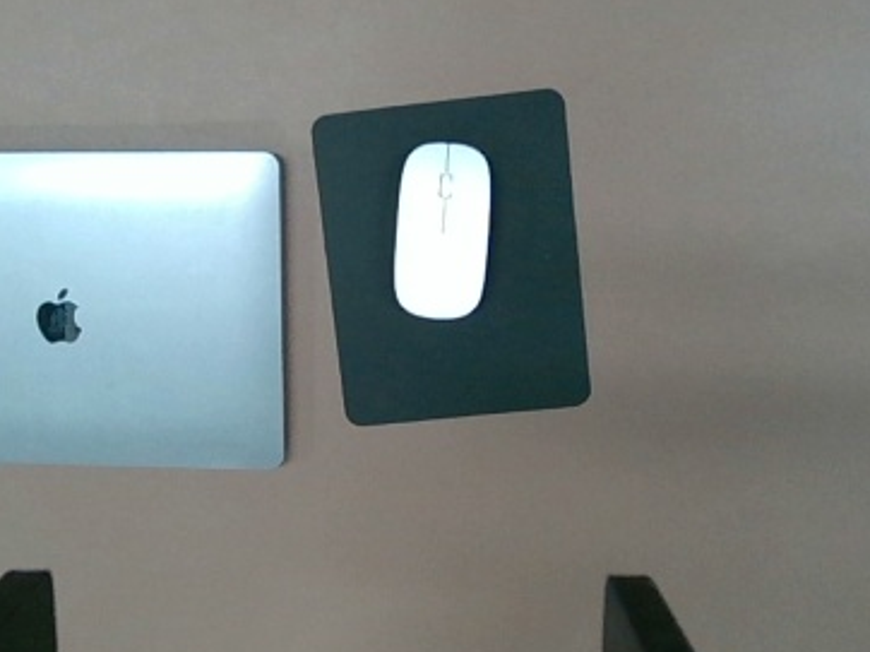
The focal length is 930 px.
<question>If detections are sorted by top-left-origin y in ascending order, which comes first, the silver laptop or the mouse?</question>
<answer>the mouse</answer>
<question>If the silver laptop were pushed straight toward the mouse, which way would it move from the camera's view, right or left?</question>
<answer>right</answer>
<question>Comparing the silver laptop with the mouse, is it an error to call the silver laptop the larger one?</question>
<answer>no</answer>
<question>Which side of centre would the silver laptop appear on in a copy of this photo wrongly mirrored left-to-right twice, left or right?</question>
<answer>left</answer>
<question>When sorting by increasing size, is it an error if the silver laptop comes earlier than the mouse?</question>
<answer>yes</answer>
